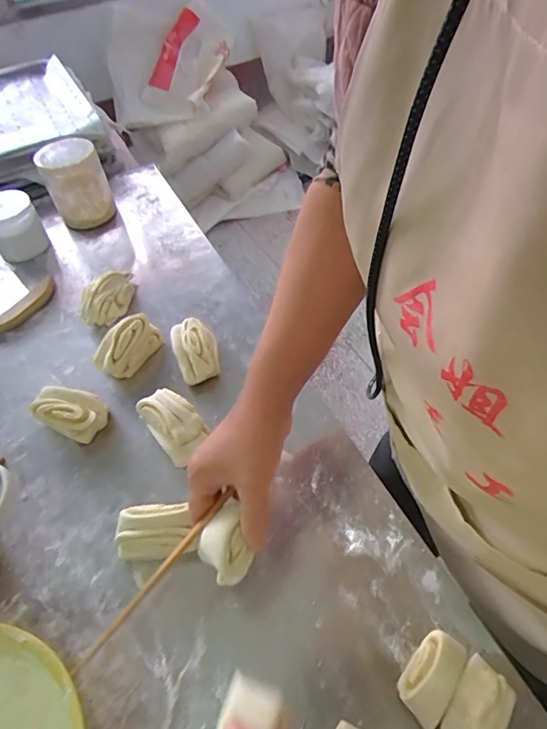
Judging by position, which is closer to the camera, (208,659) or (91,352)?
(208,659)

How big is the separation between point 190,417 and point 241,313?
0.213 meters

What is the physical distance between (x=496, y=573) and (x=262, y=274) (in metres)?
1.608

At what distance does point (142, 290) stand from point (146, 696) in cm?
50.6

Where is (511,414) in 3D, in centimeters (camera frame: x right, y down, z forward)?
(8.9, 1.8, 17.9)

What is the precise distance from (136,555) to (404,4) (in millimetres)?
484

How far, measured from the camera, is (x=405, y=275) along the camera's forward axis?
0.220 m

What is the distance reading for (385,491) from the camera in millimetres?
525

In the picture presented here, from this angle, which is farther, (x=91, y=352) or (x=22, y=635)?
(x=91, y=352)

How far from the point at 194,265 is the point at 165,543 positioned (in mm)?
448

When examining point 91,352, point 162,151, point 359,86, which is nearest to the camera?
point 359,86

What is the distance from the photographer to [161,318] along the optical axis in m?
0.699

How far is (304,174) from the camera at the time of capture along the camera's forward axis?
2201 millimetres

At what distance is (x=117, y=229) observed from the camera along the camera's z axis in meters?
0.863

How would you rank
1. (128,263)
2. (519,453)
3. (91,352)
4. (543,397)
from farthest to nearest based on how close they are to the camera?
(128,263)
(91,352)
(519,453)
(543,397)

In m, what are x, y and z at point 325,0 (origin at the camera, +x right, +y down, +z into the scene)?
(0.252, -1.755, 2.199)

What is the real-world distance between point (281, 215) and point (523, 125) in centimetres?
207.6

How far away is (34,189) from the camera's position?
0.915 m

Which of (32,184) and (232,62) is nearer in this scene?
(32,184)

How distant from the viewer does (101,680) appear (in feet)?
1.459

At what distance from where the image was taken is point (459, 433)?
0.746ft

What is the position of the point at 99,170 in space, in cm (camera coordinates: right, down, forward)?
(-29.4, -32.9, 79.4)

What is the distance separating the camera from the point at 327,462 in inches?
21.72
